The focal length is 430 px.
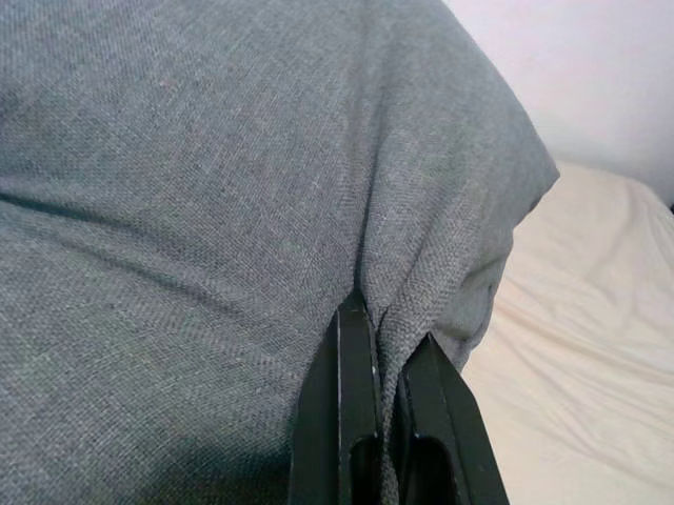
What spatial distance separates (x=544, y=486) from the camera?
44.3 cm

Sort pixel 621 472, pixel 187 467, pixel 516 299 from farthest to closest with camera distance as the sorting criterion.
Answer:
pixel 516 299 → pixel 621 472 → pixel 187 467

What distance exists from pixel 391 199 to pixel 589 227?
859 millimetres

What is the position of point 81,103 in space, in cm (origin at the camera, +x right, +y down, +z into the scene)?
(-5.5, -3.1, 9.3)

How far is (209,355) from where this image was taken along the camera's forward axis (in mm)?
89

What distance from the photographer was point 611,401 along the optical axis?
1.770 feet

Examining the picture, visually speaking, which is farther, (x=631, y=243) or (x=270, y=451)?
(x=631, y=243)

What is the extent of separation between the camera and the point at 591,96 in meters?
0.897

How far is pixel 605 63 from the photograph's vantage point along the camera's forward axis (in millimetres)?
855

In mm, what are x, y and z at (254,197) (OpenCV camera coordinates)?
(-20, -12, 103)

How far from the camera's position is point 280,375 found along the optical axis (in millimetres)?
93

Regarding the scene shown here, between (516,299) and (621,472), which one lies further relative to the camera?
(516,299)

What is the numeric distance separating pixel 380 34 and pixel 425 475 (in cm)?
13.0

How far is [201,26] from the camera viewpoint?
107 millimetres

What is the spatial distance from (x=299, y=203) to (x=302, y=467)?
0.063 meters

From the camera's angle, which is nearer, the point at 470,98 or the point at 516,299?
the point at 470,98

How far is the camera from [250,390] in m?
0.088

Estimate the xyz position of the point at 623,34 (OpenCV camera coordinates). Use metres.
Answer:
(0.553, -0.407, 0.823)

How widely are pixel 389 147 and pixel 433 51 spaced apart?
51 millimetres

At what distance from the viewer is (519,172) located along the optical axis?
14.0 cm

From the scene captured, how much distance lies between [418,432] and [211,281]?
0.178 ft

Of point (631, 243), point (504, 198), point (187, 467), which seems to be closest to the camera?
point (187, 467)

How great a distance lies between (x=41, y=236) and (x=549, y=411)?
565mm
